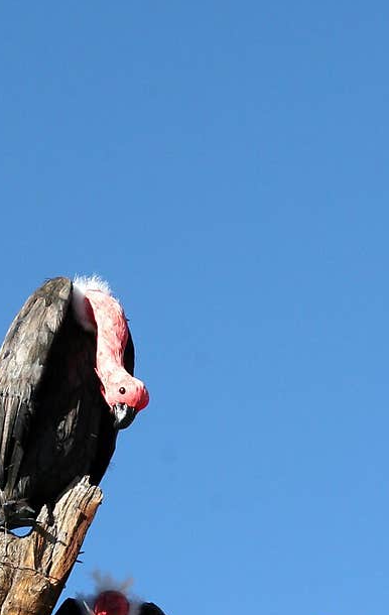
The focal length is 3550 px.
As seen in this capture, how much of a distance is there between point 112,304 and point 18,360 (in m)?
0.94

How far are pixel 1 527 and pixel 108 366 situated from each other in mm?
2065

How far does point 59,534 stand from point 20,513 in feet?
6.09

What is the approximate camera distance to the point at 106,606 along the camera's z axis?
19956mm

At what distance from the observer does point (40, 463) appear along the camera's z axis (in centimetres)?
1992

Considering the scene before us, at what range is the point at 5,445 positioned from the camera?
64.6ft

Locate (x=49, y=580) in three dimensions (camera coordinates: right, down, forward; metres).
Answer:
(-0.70, 1.31, 17.11)

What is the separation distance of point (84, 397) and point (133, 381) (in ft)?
1.52

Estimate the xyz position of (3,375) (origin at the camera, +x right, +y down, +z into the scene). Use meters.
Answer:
(-1.08, 0.39, 20.21)

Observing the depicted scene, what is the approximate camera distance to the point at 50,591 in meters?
17.1

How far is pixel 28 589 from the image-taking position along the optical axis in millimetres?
17047

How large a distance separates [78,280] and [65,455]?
155cm

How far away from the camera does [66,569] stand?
57.0 ft

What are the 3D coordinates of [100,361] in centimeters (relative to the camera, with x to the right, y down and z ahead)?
(-54, 31, 2051)

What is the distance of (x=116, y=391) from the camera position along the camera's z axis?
2011 cm

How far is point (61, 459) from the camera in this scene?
20.1m

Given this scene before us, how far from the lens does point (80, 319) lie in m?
20.8
